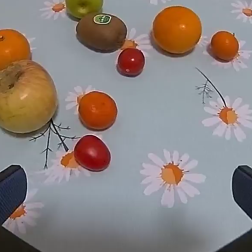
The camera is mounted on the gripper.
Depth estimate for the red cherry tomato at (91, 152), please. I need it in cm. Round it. The depth is 29 cm.
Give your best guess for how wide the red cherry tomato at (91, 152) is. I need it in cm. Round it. Close to 4 cm.
